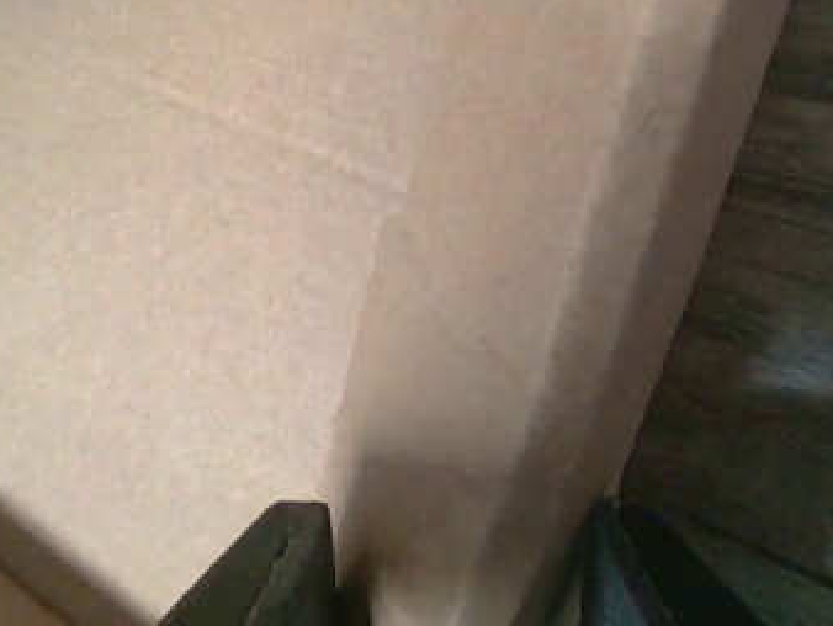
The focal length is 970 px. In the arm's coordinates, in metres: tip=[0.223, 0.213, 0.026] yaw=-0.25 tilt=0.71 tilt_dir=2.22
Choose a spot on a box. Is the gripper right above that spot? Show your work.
Box: pixel (213, 40)
Spot straight below the gripper: (457, 559)
Offset right in the image ≈ -0.053 m
Offset up in the image ≈ 0.058 m
Image right, in the arm's axes = (cos(yaw), sin(yaw)) = (cos(-0.25), sin(-0.25)) = (0.969, -0.247)
Image up, in the arm's axes = (-sin(yaw), cos(yaw)) = (0.247, 0.969)
Move = offset right · image right + offset up · image up = -0.053 · (0.969, -0.247) + 0.058 · (0.247, 0.969) = (-0.037, 0.069) m
Goal = tip + move = (0.223, 0.213) + (-0.037, 0.069) = (0.186, 0.282) m
Distance to move = √((-0.037)² + 0.069²) = 0.078 m
Lined up (within 0.02 m)? 0.078 ≥ 0.02, so no
